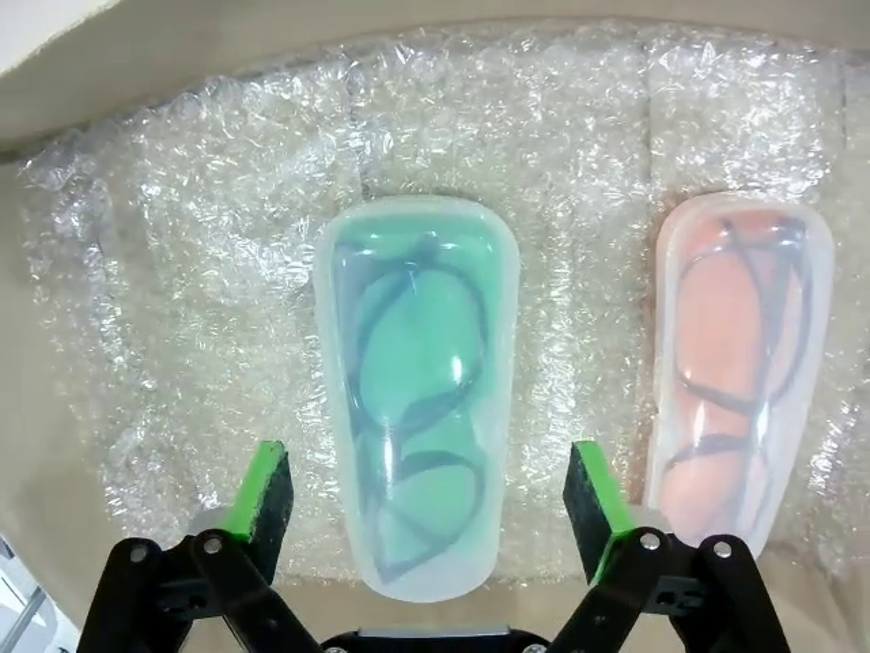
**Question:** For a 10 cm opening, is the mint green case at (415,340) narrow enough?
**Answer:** Yes.

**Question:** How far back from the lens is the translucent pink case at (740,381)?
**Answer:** The camera is 14.6 cm from the translucent pink case at (740,381).

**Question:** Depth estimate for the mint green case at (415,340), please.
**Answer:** I'd say 15.6 cm.

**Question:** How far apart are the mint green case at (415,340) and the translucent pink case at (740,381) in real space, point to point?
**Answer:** Looks like 11.2 cm.

